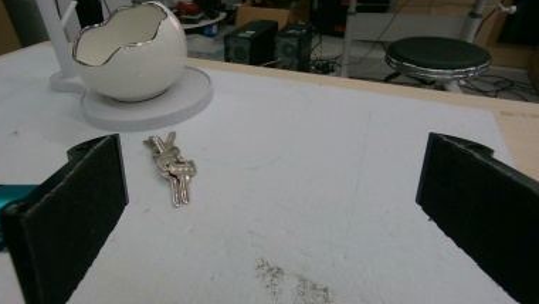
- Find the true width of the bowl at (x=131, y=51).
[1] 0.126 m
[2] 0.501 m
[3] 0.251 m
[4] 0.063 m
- 1
